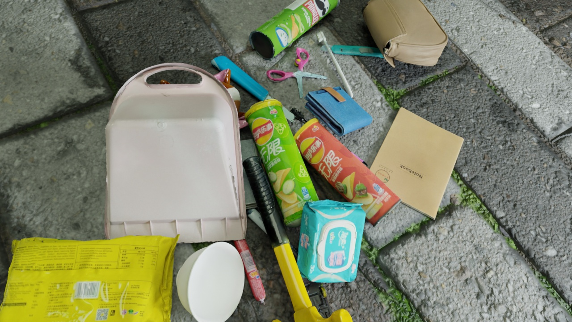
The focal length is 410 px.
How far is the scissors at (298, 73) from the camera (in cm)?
87.5
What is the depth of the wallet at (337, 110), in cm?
79.5
